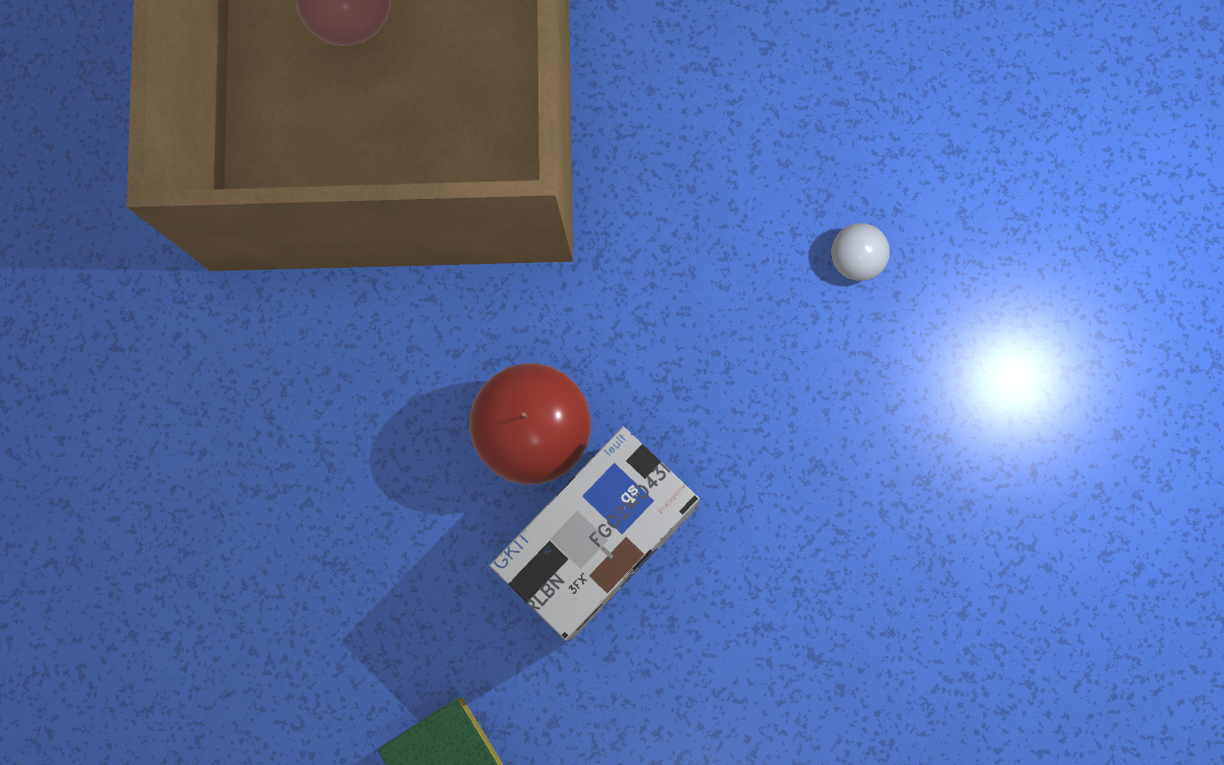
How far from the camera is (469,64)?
43.29 inches

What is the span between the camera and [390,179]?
1.088m

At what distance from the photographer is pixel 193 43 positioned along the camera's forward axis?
3.370ft

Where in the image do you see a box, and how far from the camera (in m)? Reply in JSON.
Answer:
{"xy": [596, 534], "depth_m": 0.964}

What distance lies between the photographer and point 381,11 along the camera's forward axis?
1.064 metres

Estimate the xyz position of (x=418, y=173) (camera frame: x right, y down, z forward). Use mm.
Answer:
(-139, -150, 1088)

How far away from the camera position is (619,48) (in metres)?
1.100

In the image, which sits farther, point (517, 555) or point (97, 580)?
point (97, 580)

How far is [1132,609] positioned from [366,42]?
26.38 inches

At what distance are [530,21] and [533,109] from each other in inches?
2.63

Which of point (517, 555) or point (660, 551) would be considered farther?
point (660, 551)

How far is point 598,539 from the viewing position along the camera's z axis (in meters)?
0.964

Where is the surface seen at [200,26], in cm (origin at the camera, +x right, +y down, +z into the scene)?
(-28.3, -24.5, 104.3)

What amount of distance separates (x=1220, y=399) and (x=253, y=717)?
27.51 inches

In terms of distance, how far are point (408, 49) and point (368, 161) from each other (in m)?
0.088

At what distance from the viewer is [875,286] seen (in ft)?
3.498

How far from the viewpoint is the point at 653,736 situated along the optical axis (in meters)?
1.024
